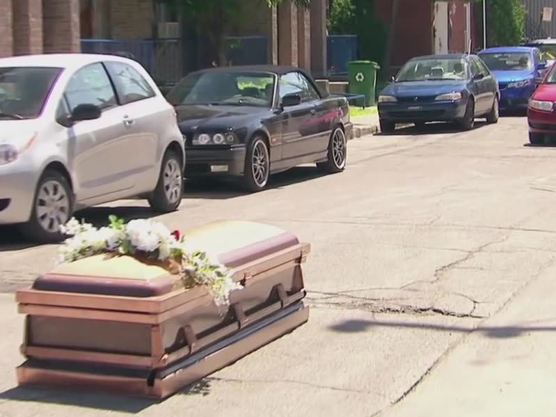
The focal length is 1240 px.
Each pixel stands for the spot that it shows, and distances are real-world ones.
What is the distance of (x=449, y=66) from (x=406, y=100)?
167 centimetres

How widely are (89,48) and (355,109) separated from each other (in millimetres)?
7758

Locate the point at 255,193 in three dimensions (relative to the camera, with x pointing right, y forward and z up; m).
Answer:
(-0.27, 14.86, 0.18)

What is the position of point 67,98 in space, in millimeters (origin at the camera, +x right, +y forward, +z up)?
(-1928, 11399, 1007)

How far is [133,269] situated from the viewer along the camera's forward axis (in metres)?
6.46

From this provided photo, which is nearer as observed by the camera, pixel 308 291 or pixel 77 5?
pixel 308 291

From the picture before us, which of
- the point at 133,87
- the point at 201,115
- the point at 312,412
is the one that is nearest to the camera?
the point at 312,412

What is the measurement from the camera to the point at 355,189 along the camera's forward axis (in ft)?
49.7

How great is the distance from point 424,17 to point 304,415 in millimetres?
38069

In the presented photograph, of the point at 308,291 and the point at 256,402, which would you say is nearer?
the point at 256,402

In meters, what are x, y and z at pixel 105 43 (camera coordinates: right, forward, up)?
(-3.36, 24.19, 3.21)

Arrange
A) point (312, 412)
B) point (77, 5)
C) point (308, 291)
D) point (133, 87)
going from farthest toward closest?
point (77, 5) → point (133, 87) → point (308, 291) → point (312, 412)

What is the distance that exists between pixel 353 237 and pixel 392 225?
0.85 m

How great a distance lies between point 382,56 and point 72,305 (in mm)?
35081

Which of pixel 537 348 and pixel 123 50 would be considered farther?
pixel 123 50

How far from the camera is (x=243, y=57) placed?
3051 centimetres

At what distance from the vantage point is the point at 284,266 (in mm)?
7696

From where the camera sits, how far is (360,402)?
6.44 metres

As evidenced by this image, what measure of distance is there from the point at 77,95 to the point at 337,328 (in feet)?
15.0

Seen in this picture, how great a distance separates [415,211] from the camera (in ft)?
43.0

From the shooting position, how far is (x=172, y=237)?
6.62 metres

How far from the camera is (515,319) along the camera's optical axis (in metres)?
8.21

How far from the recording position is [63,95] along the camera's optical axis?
11.4 meters
